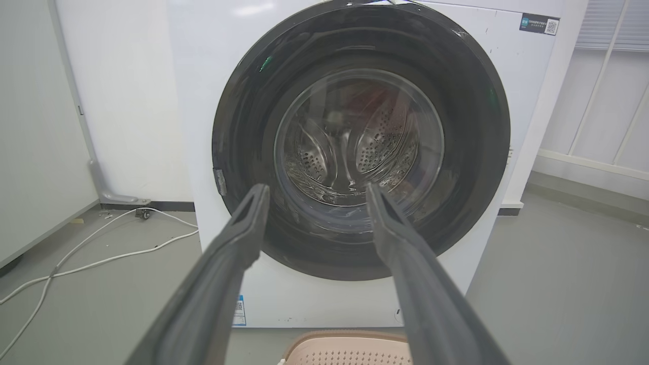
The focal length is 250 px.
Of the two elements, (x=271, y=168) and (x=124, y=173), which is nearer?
(x=271, y=168)

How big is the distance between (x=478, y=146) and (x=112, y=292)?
103.5 cm

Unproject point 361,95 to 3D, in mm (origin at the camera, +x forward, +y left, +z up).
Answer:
(432, -68, 138)

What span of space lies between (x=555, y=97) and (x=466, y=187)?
102.8 cm

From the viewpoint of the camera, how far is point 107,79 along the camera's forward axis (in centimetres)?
91.5

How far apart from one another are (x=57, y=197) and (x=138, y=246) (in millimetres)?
346

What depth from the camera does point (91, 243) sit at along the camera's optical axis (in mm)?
930

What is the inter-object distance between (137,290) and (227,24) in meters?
0.82

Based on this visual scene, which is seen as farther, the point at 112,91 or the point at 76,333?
the point at 112,91

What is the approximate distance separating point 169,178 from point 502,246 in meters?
1.45

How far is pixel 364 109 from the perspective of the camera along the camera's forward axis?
451 millimetres

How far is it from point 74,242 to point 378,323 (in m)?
1.15

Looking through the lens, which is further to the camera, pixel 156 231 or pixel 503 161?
pixel 156 231

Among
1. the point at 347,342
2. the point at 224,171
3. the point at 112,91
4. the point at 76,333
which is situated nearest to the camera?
the point at 224,171

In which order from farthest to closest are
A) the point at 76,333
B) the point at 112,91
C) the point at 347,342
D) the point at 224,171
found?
1. the point at 112,91
2. the point at 76,333
3. the point at 347,342
4. the point at 224,171

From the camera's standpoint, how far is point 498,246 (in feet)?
3.29

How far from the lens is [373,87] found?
1.384 feet

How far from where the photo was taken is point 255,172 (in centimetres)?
43.6

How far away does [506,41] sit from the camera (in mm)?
379

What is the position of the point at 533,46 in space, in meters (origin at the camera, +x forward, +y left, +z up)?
(0.383, -0.337, 0.205)

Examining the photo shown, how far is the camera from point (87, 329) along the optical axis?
62.0 centimetres

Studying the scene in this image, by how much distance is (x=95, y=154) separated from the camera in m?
1.04

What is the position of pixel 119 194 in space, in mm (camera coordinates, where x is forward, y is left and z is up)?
(1116, 920, -88)
